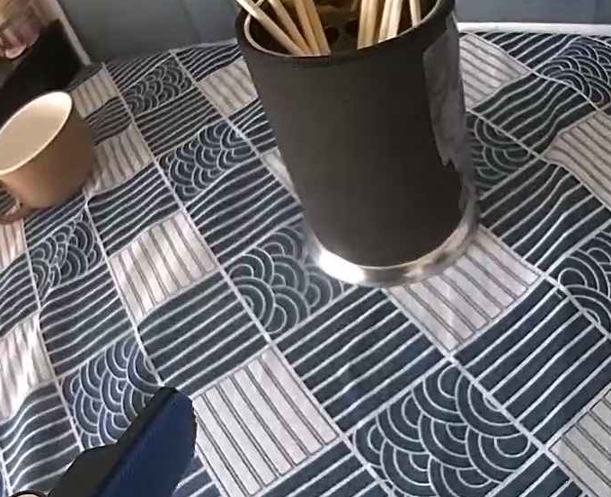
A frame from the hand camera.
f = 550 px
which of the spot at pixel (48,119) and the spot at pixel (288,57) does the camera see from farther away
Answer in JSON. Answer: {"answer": "spot at pixel (48,119)"}
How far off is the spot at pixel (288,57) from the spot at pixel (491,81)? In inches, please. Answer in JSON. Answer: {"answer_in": 10.5}
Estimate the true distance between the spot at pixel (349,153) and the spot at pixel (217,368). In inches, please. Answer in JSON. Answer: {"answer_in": 6.6}
